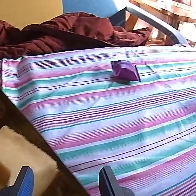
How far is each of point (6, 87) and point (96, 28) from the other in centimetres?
36.7

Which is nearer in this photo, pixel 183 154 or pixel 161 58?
pixel 183 154

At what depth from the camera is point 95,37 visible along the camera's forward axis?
60.1cm

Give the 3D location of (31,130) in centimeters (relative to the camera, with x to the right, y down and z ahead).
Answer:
(-8.1, 4.0, 22.3)

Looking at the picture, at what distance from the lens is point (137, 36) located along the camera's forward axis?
67.0 centimetres

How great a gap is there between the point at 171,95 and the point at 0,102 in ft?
1.09

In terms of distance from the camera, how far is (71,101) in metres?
0.34

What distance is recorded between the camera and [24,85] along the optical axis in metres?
0.37

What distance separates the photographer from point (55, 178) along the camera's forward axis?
0.576 ft

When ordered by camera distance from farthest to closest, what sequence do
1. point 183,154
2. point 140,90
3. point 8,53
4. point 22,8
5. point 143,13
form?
point 143,13 → point 22,8 → point 8,53 → point 140,90 → point 183,154

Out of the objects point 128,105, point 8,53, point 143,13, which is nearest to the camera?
point 128,105

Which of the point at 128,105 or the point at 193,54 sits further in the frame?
the point at 193,54

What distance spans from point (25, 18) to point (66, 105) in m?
0.72

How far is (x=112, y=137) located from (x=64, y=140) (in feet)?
0.24

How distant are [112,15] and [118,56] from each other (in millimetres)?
635

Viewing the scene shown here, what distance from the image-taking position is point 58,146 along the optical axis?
0.26 metres

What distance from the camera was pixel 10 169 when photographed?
0.15 m

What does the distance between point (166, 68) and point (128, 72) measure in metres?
0.14

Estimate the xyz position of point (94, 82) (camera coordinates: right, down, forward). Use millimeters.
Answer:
(-8, -32, 390)

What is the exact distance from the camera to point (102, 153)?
262mm

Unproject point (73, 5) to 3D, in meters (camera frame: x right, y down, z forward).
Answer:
(-0.109, -0.480, 0.901)

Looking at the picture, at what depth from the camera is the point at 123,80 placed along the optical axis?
0.41 meters

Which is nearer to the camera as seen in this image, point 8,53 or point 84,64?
point 84,64
